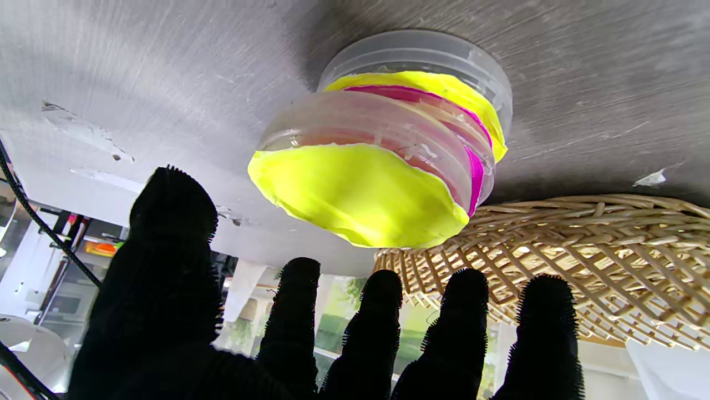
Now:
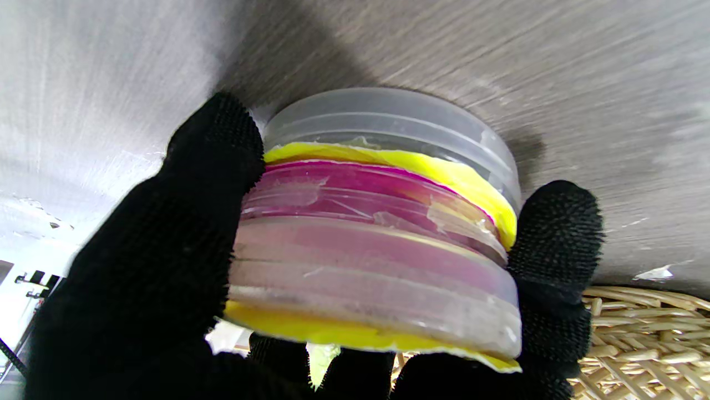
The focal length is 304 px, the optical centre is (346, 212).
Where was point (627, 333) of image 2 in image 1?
[622, 226]
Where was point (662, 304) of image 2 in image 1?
[655, 206]
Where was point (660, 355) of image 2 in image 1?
[646, 240]
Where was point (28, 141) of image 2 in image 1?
[130, 68]
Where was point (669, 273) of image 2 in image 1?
[663, 178]
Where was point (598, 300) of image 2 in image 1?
[601, 204]
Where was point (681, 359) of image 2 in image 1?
[662, 241]
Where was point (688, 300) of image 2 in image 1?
[677, 203]
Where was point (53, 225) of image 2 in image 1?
[115, 158]
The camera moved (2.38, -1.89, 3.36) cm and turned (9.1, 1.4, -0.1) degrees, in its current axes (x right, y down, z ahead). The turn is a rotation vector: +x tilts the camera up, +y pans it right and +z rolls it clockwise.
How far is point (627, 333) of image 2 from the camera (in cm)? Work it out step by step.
Match in image 1: (622, 226)
Lens distortion: small
With the camera's turn undone = (622, 226) rotated by (-9.1, -1.4, 0.1) degrees = (614, 275)
Parallax in y = 275 - 333 = -58 px
Pixels from centre = 275 - 212 = 63 px
Depth = (focal length × move down - pixels from centre × move ahead) / parallax = (304 × (-1.89) - 63 × 3.36) / (-58) = (-574.56 - 211.68) / (-58) = -786.24 / (-58) = 13.6 cm
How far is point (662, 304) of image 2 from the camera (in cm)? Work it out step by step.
Match in image 1: (655, 206)
Lens distortion: too large to triangulate
Depth by eye ≈ 14.0 cm
